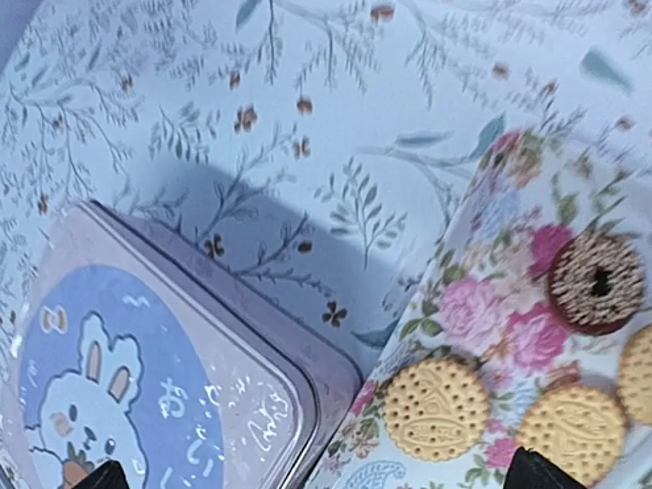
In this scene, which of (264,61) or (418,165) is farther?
(264,61)

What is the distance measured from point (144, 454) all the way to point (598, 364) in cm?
20.9

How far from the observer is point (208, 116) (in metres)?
0.273

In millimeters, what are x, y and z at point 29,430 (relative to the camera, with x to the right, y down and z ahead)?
(-179, 111, 214)

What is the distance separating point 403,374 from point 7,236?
1.222 ft

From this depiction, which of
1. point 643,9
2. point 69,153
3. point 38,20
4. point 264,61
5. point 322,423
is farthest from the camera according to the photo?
point 38,20

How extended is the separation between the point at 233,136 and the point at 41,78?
275 mm

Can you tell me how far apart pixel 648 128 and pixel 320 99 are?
17.8 centimetres

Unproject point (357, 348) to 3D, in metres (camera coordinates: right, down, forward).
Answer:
(0.016, 0.051, 0.215)

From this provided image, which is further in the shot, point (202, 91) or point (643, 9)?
point (202, 91)

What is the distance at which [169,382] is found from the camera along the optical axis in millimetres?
176

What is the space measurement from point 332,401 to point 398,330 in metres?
0.044

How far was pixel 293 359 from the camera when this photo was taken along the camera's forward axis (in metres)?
0.168

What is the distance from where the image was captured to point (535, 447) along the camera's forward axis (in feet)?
0.535

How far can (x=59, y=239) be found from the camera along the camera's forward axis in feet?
0.712

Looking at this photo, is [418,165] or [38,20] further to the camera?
[38,20]

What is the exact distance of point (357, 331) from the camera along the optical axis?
217 mm

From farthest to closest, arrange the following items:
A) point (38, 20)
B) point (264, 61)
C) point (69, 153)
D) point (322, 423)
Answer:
1. point (38, 20)
2. point (69, 153)
3. point (264, 61)
4. point (322, 423)

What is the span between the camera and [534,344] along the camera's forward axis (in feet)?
0.600

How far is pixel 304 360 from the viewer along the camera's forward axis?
17.3 cm

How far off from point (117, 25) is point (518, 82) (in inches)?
12.88

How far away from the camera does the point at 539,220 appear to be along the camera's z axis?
19.1cm

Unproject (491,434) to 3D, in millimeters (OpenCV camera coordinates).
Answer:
(76, 85, 182)
